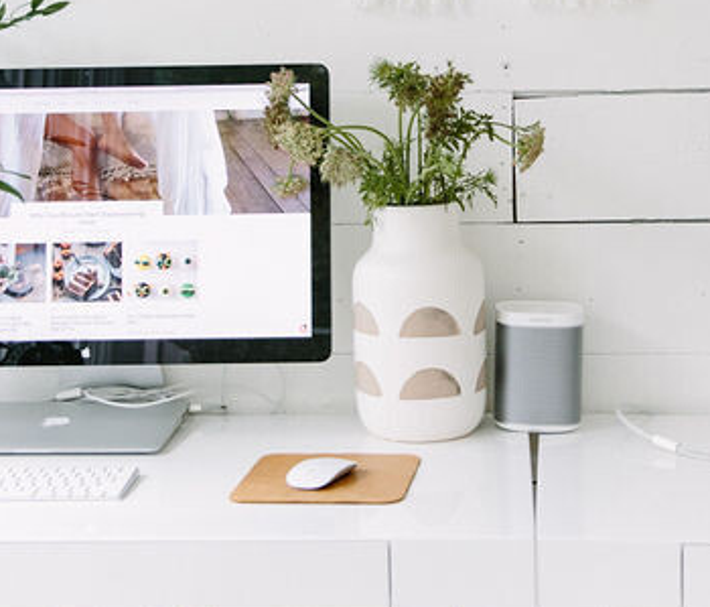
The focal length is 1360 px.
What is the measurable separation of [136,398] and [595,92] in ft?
2.39

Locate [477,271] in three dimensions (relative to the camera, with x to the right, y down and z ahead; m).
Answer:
(0.15, -0.04, 1.66)

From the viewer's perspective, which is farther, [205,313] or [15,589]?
[205,313]

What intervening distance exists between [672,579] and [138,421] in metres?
0.71

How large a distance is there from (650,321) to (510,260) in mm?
203

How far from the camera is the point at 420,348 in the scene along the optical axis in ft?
5.35

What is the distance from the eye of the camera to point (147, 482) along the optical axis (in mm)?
1553

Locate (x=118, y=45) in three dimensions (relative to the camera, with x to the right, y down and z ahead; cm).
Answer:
(-32, -35, 182)

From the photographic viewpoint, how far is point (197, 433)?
5.78 ft

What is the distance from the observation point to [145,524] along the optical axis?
1414mm

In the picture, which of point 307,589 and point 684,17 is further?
point 684,17

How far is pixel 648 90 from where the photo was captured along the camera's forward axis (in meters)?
1.76

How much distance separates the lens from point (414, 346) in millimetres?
1630

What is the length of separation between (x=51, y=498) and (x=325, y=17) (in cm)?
72

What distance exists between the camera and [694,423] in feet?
5.79

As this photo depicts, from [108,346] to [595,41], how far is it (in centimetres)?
74

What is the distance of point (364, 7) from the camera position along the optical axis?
1780 millimetres

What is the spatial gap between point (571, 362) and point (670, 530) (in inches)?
14.4

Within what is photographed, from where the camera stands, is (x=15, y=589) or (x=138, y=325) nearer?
(x=15, y=589)

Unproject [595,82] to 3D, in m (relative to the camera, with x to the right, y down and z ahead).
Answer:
(0.32, -0.29, 1.77)

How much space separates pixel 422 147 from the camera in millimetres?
1717
